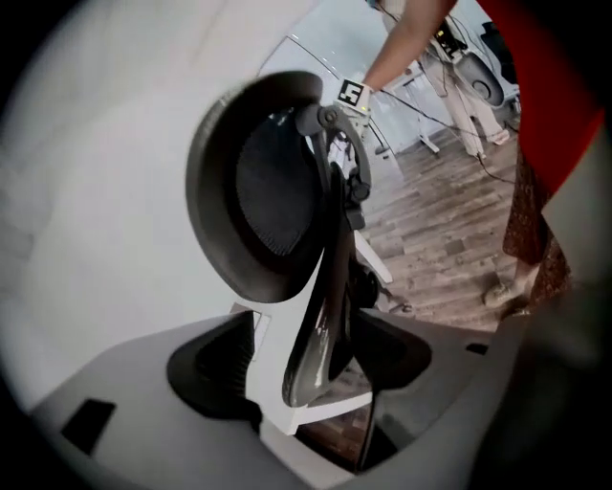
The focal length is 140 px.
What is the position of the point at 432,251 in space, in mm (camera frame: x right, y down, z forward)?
(925, 51, 853)

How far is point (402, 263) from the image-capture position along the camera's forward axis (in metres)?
1.00

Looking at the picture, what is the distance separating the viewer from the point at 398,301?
87.4 centimetres

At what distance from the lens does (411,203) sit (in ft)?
3.95

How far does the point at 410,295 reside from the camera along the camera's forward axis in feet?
2.73

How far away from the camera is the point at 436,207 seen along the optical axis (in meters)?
0.97

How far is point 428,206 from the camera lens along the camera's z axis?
1038mm

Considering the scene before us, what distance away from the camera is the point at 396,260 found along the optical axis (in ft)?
3.46

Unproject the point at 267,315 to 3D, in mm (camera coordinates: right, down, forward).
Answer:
(-143, 266, 499)

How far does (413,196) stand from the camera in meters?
1.22

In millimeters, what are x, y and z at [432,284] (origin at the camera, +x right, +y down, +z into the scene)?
(832, 266, 749)

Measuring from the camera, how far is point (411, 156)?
151.5 cm
